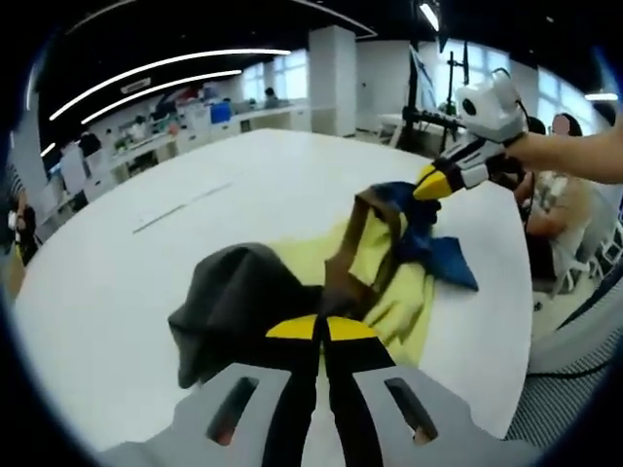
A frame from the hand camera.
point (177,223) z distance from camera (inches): 11.7
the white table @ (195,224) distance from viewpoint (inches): 11.6
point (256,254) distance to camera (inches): 5.1
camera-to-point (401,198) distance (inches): 8.8
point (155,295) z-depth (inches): 7.0
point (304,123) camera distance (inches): 110.1
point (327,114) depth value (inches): 142.4
